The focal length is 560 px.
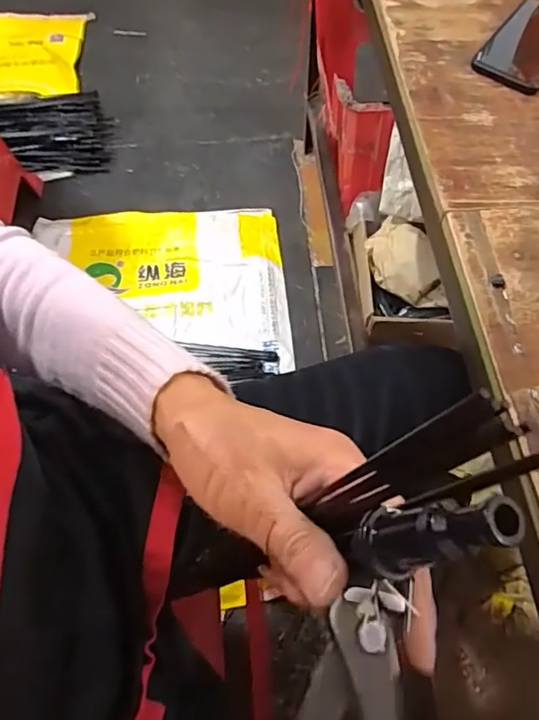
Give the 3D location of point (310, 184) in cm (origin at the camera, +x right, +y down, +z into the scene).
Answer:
(11.6, -47.5, 142.1)

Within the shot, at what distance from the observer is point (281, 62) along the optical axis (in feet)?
4.917

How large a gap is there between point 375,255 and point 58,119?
3.060 feet

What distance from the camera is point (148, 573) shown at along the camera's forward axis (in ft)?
1.424

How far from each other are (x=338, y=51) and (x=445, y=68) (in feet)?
2.189

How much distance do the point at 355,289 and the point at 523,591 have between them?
59.9 centimetres

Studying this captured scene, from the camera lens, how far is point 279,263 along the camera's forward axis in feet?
4.212

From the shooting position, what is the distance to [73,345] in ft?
1.101

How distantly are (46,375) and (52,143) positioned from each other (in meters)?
1.229

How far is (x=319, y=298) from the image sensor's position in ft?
4.091

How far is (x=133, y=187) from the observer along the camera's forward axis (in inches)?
55.18

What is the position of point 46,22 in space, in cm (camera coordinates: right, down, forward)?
(-64.3, -100.8, 161.7)

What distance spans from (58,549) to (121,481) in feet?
0.302

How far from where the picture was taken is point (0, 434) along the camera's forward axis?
0.263m

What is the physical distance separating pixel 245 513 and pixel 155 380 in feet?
0.280

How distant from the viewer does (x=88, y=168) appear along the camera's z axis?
55.40 inches

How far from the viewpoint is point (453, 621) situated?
3.213 feet

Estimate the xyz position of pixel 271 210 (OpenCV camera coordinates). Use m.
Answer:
(0.014, -0.383, 1.349)
